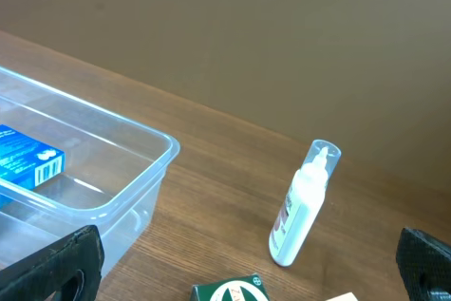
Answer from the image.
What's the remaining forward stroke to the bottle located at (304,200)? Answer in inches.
6.6 inches along the approach axis.
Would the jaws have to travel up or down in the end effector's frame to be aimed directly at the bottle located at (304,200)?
In the end effector's frame, pointing straight at the bottle located at (304,200) requires the gripper to move down.
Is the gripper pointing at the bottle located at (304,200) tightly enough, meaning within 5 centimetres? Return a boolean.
False
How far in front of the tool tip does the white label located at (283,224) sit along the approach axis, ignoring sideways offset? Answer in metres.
That'd be 0.181 metres.
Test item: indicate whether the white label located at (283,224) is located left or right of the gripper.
Should be right.
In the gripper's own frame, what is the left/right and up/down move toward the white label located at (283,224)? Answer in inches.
It's 1.0 inches to the right and 6.1 inches down.
